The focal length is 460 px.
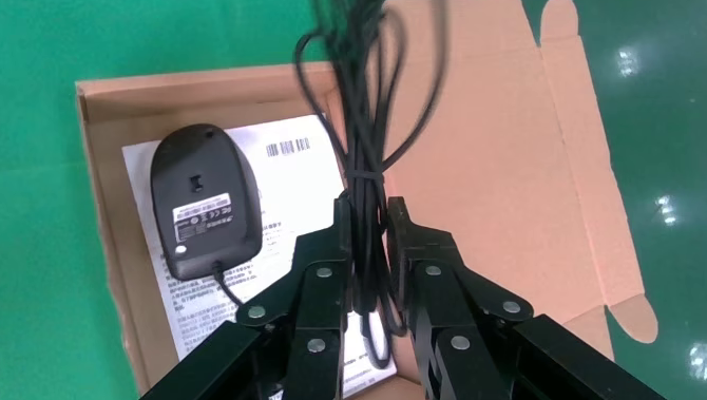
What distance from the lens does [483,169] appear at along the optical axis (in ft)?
1.130

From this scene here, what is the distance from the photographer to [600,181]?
1.342ft

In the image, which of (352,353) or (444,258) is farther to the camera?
(352,353)

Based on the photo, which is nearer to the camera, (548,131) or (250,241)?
(250,241)

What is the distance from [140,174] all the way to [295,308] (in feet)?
0.726

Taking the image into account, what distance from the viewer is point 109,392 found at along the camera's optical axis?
26.2 cm

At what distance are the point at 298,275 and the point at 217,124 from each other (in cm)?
22.8

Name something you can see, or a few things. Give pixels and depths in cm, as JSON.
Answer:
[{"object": "box", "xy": [102, 225], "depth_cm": 25.5}]

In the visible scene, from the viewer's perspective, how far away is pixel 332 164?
35.4 centimetres

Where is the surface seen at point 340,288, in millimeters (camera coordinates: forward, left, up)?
(106, 3, -20)

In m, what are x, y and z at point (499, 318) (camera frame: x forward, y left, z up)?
(0.098, -0.031, -0.025)

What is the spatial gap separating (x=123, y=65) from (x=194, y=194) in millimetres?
106

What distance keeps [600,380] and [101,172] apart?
28.0 centimetres

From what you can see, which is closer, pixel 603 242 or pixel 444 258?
pixel 444 258

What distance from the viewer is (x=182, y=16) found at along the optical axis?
0.318 metres

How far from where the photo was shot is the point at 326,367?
82mm

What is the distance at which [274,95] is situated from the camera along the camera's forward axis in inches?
12.82

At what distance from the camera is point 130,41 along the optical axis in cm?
29.8
